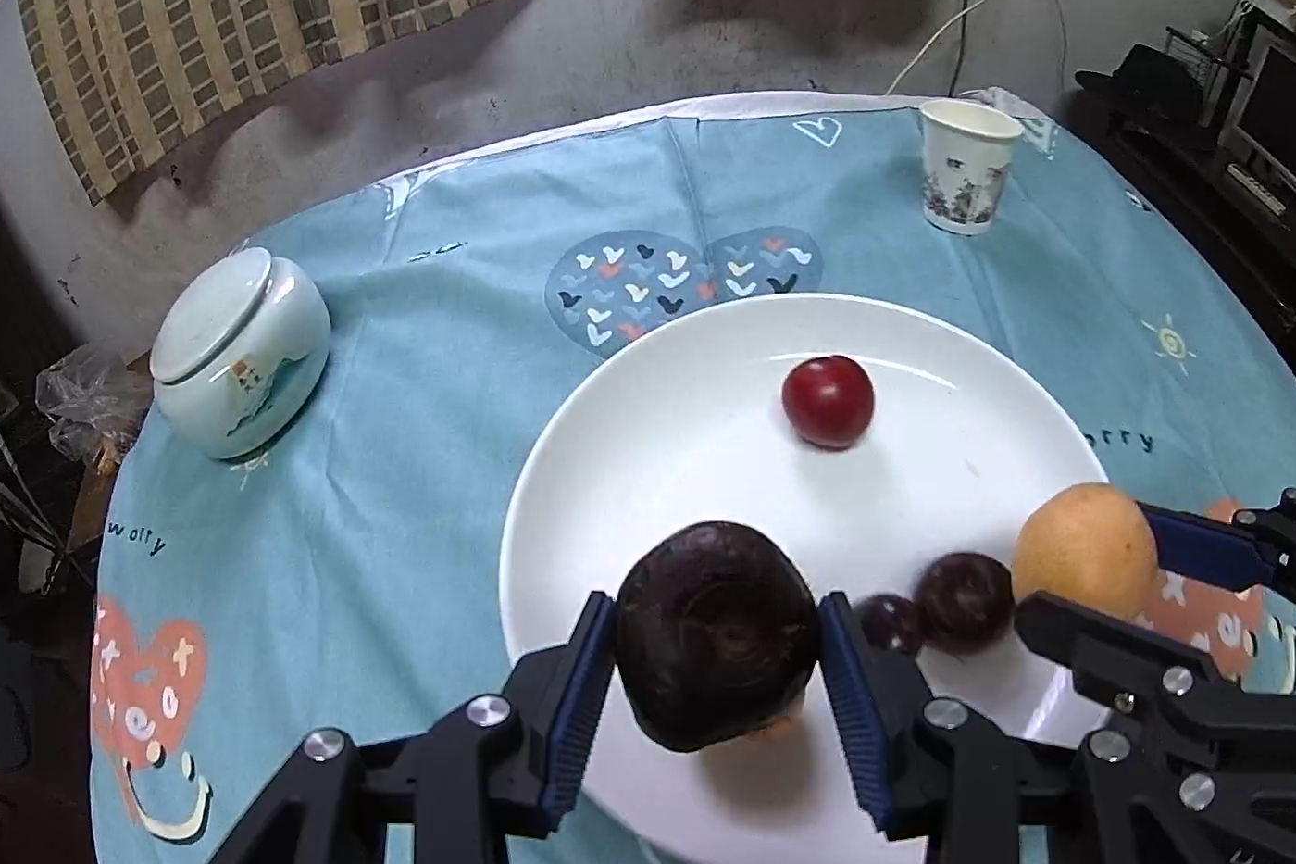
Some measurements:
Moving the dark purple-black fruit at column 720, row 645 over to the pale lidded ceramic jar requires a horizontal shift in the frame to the left.
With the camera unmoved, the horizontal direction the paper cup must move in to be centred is left.
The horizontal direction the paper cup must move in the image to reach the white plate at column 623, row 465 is left.
